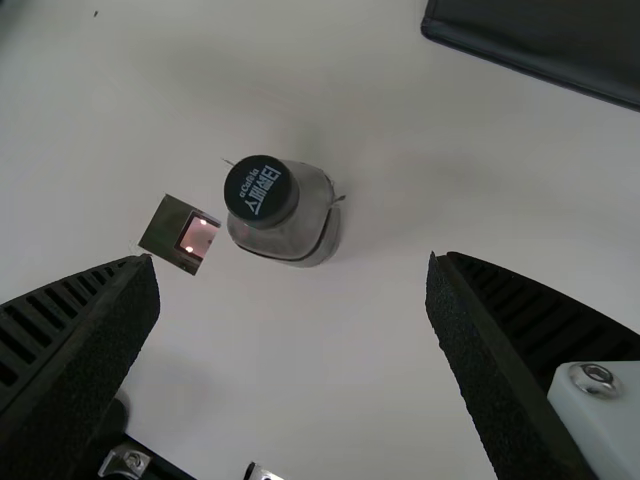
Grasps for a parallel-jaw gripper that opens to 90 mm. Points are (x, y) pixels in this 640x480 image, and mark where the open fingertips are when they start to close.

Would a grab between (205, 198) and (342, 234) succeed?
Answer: Yes

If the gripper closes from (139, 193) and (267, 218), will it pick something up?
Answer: No

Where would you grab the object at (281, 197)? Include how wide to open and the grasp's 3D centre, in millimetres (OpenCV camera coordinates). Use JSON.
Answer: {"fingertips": [[202, 202], [345, 208]], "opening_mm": 89, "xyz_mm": [-29, -21, 239]}

